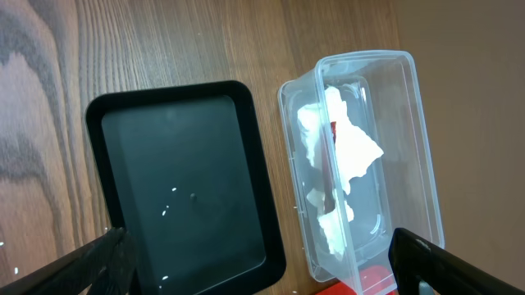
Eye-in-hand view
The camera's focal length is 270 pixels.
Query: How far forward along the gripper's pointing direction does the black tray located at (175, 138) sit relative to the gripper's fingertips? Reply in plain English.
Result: Counting only the direction the gripper points, the black tray located at (175, 138) is ahead of the jaw tips by 240 millimetres.
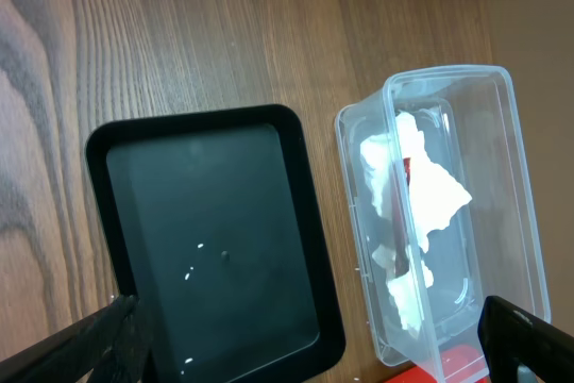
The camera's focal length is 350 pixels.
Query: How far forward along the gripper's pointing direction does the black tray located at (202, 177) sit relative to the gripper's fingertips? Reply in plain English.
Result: Counting only the direction the gripper points, the black tray located at (202, 177) is ahead of the jaw tips by 241 millimetres.
